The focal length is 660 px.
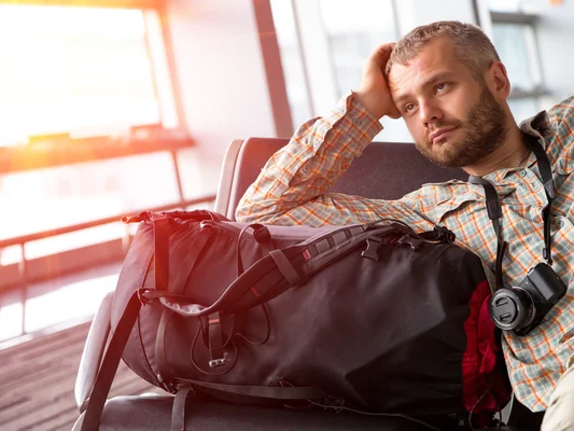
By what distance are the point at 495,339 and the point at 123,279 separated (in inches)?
26.9

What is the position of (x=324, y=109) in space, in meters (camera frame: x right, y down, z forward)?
(0.34, -0.94, 5.85)

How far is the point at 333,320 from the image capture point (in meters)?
1.03

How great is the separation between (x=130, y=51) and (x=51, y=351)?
12.5ft

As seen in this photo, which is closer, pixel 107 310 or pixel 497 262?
pixel 497 262

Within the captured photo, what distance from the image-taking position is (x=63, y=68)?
19.2 ft

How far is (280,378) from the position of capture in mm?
1078

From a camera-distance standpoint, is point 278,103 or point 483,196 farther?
point 278,103

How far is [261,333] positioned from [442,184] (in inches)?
21.5

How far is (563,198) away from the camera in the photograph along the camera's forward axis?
3.97 feet

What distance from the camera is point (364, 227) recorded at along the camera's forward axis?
1123mm

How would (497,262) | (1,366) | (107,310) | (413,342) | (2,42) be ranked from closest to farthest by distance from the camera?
(413,342) < (497,262) < (107,310) < (1,366) < (2,42)

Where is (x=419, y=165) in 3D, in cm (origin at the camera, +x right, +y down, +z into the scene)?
(33, -13, 164)

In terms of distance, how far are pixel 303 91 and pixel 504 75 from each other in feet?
14.5

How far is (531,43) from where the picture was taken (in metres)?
6.55

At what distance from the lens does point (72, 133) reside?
5841 millimetres

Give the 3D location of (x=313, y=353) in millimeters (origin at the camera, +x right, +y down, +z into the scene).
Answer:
(42, 217, 1032)

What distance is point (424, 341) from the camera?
3.22 feet

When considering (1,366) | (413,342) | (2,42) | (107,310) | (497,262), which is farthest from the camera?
(2,42)

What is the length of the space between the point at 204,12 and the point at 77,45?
1.18 meters

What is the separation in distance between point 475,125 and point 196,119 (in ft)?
17.0

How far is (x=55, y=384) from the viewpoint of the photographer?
2.80m

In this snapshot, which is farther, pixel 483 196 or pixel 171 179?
pixel 171 179
